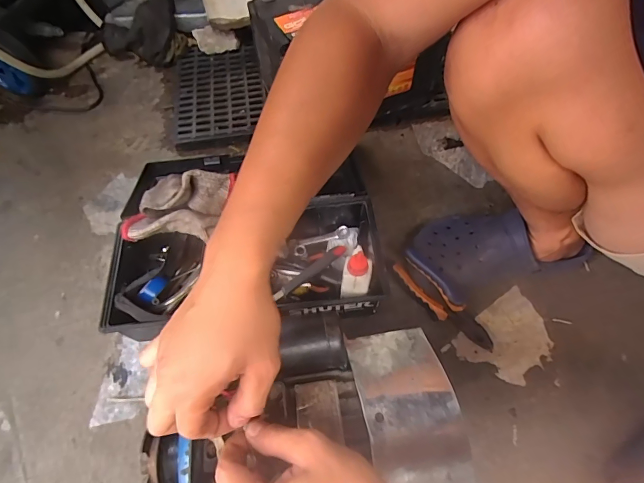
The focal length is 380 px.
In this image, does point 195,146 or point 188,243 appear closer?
point 188,243

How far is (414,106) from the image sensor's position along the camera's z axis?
767 millimetres

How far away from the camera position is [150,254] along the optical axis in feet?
2.090

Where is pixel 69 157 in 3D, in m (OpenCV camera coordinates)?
(-0.507, -0.169, 0.767)

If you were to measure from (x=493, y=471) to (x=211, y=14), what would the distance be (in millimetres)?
913

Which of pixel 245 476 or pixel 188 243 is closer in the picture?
pixel 245 476

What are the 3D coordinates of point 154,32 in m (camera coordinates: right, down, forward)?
(-0.371, -0.462, 0.844)

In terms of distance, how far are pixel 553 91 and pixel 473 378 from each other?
0.401 m

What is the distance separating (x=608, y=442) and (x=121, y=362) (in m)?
0.666

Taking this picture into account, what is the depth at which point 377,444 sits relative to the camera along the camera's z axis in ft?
1.129

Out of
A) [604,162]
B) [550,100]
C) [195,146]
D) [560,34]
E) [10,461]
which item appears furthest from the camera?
[195,146]

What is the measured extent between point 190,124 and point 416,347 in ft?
2.062

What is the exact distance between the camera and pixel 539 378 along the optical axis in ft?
1.735

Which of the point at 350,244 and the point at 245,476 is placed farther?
the point at 350,244

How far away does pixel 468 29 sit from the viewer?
0.281 metres

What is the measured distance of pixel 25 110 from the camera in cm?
83.2

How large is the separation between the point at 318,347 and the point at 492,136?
0.808ft

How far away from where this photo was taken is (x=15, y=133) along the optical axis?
2.670 feet

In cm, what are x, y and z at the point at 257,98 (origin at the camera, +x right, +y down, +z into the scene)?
(-13.2, -29.0, 77.7)

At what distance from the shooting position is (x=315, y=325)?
0.384 m

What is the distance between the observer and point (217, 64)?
84.9 centimetres

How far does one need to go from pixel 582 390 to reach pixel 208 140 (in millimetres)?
732

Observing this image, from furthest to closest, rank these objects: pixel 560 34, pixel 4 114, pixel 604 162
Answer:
pixel 4 114, pixel 604 162, pixel 560 34
